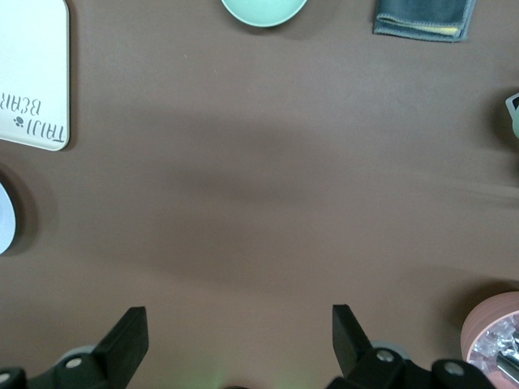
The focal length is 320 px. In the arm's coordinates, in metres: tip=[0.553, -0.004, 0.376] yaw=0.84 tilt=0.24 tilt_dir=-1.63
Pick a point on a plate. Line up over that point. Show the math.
Plate: at (255, 12)
Where the gripper would land: (295, 172)
Error right in the image ≈ -0.061 m
Error up in the image ≈ 0.238 m
Image right, in the arm's axes = (cos(yaw), sin(yaw)) = (cos(0.84), sin(0.84)) = (0.667, 0.745)
Image up, in the arm's axes = (-sin(yaw), cos(yaw)) = (-0.745, 0.667)
Move = error right · image right + error up · image up = -0.061 · (0.667, 0.745) + 0.238 · (-0.745, 0.667) = (-0.218, 0.113) m
Goal = tip + move = (0.553, -0.004) + (-0.218, 0.113) = (0.335, 0.109) m
Distance to move = √((-0.218)² + 0.113²) = 0.246 m
Lined up to begin with (within 0.02 m)? 0.246 ≥ 0.02, so no
